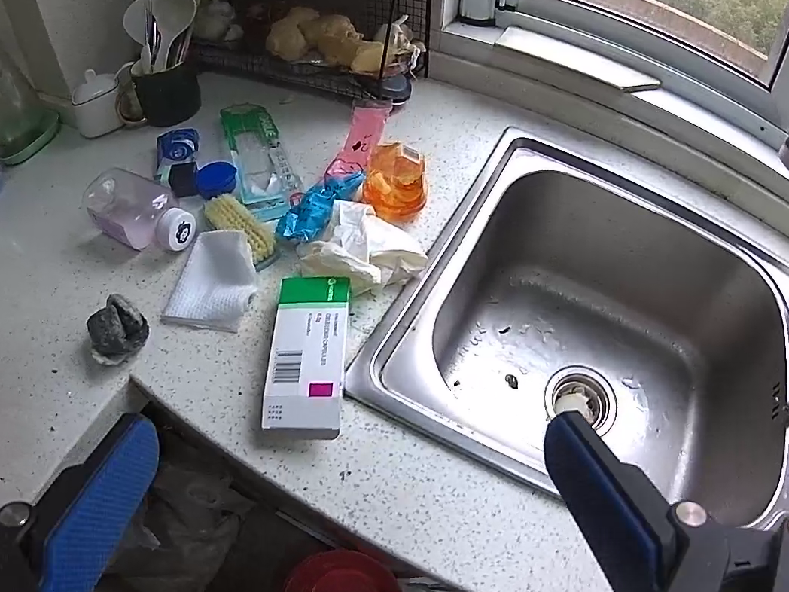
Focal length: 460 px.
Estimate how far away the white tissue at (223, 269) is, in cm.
38.0
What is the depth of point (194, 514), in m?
0.727
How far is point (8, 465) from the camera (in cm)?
27.3
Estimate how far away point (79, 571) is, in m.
0.061
